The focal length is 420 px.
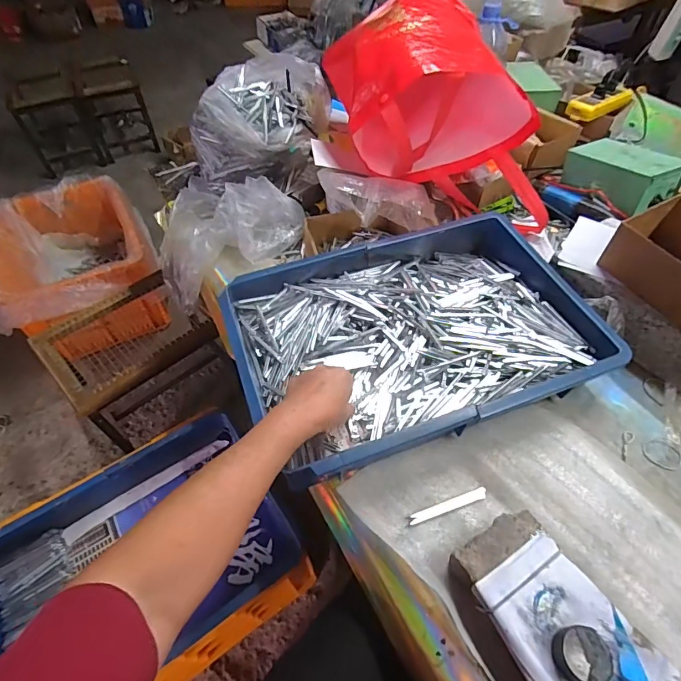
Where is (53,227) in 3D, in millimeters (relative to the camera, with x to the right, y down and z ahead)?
(-850, -335, 1249)

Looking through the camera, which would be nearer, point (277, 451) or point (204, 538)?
point (204, 538)

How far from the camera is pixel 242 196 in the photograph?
26.69 inches

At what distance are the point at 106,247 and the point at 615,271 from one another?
1407 mm

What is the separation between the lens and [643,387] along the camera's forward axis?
1.761 feet

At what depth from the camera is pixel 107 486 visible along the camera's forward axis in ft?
2.198

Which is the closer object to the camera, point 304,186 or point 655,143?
point 304,186

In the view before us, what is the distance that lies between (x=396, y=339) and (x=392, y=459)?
0.148m

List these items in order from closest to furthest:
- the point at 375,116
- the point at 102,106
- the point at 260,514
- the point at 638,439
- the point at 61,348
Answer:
the point at 638,439
the point at 375,116
the point at 260,514
the point at 61,348
the point at 102,106

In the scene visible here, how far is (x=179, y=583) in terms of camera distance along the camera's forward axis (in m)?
0.284

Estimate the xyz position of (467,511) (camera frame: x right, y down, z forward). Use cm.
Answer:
(13.5, 18.3, 45.1)

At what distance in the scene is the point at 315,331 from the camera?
0.536 metres

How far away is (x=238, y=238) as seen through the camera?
0.670m

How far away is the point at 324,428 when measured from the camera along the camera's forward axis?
41.9cm

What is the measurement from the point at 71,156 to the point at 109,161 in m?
0.152

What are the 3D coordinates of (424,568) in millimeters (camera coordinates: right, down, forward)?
(81, 221, 409)

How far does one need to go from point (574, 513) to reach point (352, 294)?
35.3cm

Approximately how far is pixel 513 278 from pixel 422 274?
0.419 ft

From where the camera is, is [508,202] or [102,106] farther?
[102,106]

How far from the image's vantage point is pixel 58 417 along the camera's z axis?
1054 millimetres

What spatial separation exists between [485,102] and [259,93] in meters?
0.380

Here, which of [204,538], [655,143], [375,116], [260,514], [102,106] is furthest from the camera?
[102,106]

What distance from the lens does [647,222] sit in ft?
1.781
